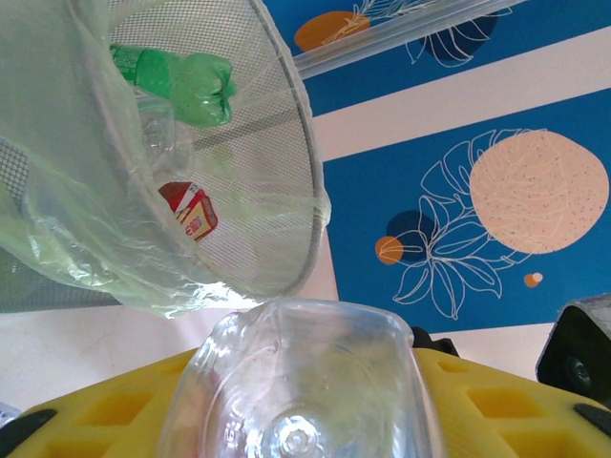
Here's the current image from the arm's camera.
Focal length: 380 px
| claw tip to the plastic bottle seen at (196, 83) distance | 275 mm |
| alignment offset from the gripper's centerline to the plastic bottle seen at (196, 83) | left: 93 mm, then up: 47 mm |
